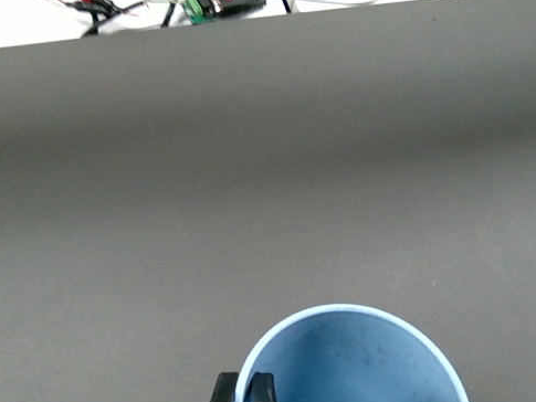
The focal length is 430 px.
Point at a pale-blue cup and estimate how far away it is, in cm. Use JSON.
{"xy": [349, 363], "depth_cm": 18.7}
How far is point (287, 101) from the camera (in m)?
0.42
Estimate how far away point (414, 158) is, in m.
0.41
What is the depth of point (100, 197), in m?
0.36
